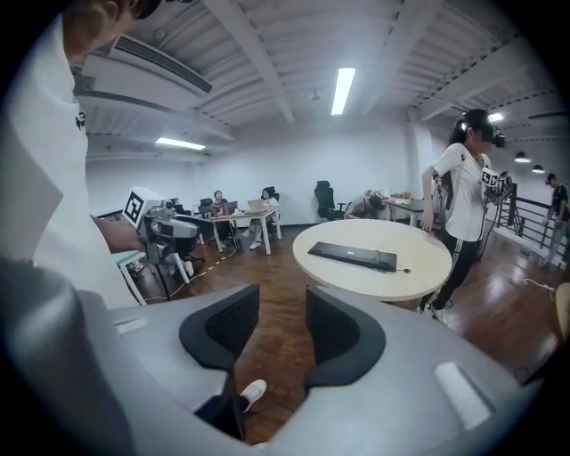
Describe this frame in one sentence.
A fisheye view past dark gripper jaws shows an office-like room with a round pale table, people wearing white shirts and headsets or holding devices, and others seated at desks in the back.
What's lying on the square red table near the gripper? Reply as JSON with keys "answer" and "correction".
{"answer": "a flat, dark, keyboard-like object with a cable", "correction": "the table is round and pale, not square and red"}
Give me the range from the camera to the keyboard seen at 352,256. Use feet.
Roughly 1.9 feet.
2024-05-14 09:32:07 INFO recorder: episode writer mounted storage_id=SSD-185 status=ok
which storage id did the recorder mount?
SSD-185
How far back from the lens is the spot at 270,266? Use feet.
Roughly 6.0 feet.
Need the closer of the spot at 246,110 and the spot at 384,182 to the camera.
The spot at 246,110.
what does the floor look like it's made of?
Dark brown wood, or wood-look planks
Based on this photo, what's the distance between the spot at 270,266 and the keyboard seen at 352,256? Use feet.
Roughly 4.7 feet.
